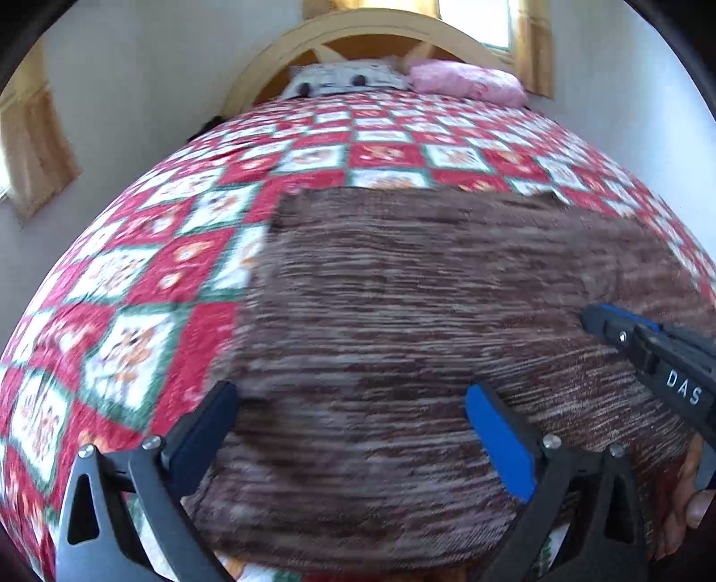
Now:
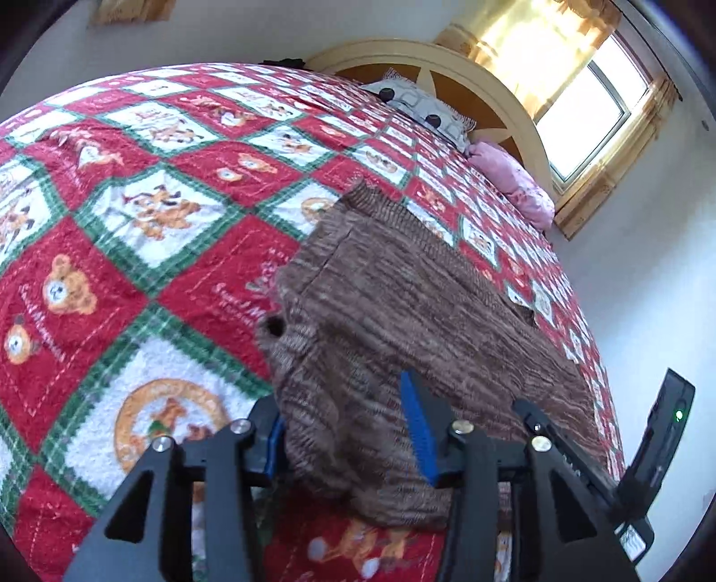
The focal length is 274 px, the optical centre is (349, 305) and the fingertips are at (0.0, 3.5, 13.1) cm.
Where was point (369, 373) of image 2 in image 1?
[343, 414]
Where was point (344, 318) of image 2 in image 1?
[279, 377]
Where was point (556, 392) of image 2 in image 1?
[625, 268]
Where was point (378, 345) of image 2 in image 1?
[336, 379]
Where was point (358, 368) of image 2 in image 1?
[325, 415]
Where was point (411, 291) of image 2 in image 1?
[373, 275]
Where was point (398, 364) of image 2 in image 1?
[375, 386]
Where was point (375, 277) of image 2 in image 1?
[320, 290]
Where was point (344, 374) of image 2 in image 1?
[310, 429]
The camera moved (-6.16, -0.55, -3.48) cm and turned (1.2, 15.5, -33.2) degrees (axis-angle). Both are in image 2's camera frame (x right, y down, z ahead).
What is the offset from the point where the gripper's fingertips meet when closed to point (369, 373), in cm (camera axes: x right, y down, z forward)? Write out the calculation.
In image 1: (343, 414)
Lens distortion: small
Corrected for the turn = (343, 414) rotated by (-1.2, -15.5, 33.2) degrees = (203, 384)
Shift in x = 203 - 369 = -166 px
Pixels from centre = 203 - 349 = -146 px
Depth = (focal length * move right - pixels from centre * move ahead) / shift = (274 * (-6.16) - (-146) * (-3.48)) / (-166) = (-1687.84 - 508.08) / (-166) = -2195.92 / (-166) = 13.2 cm
Right of the camera = (x - centre x) * depth / focal length = (369 - 349) * 13.2 / 274 = 1.0 cm
Down from the camera = (y - centre y) * depth / focal length = (373 - 305) * 13.2 / 274 = 3.3 cm
Offset = (right, down, depth) - fingertips = (1.0, 3.3, 13.2) - (0.0, 3.5, 13.1) = (1.0, -0.2, 0.1) cm
If I closed now, would that point be between the fingertips? yes
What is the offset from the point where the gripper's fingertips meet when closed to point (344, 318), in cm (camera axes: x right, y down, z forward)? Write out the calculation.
In image 1: (279, 377)
Lens distortion: small
Corrected for the turn = (279, 377) rotated by (-1.2, -15.5, 33.2) degrees = (160, 313)
Shift in x = 160 - 344 = -184 px
Pixels from centre = 160 - 349 = -189 px
Depth = (focal length * move right - pixels from centre * move ahead) / shift = (274 * (-6.16) - (-189) * (-3.48)) / (-184) = (-1687.84 - 657.72) / (-184) = -2345.56 / (-184) = 12.7 cm
Right of the camera = (x - centre x) * depth / focal length = (344 - 349) * 12.7 / 274 = -0.2 cm
Down from the camera = (y - centre y) * depth / focal length = (318 - 305) * 12.7 / 274 = 0.6 cm
Offset = (right, down, depth) - fingertips = (-0.2, 0.6, 12.7) - (0.0, 3.5, 13.1) = (-0.2, -2.9, -0.4) cm
If I closed now, would that point be between the fingertips? no
